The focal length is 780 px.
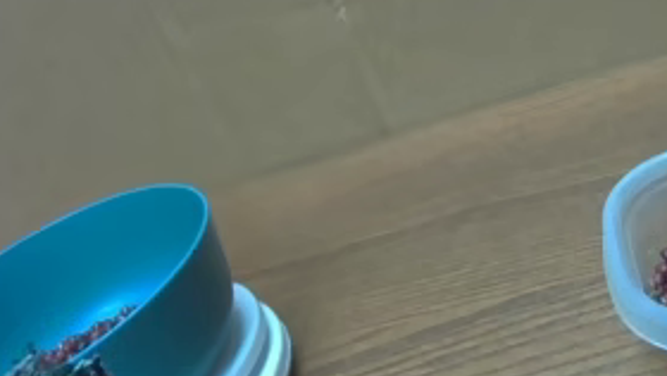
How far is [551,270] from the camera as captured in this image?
1.346 ft

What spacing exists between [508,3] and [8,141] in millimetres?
460

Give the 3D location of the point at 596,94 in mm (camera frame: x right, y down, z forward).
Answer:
(201, -71, 564)

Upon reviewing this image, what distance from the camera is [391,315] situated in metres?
0.443

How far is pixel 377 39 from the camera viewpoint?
624mm

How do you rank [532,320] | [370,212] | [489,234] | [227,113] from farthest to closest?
[227,113] > [370,212] > [489,234] > [532,320]

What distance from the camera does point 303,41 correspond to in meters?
0.640

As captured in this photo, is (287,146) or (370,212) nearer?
(370,212)

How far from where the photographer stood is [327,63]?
2.114ft

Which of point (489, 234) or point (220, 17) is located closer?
point (489, 234)

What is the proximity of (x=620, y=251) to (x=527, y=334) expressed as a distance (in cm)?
10.8

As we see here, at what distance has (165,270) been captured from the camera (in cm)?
47.2

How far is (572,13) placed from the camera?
0.576 meters

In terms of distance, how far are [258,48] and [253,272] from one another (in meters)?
0.197

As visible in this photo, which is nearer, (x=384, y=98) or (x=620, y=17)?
(x=620, y=17)

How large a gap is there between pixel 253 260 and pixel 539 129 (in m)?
0.226

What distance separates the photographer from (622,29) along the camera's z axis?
1.877 feet

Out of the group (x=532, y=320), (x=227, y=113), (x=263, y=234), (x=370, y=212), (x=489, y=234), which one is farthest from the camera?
(x=227, y=113)

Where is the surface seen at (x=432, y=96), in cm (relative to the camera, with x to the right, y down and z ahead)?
(8.3, -7.6, 63.7)

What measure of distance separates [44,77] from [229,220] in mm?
210

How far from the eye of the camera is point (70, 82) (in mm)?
707

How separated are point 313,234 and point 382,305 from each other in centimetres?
12.6

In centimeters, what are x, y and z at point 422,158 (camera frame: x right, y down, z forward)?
(7.1, -2.3, 60.0)
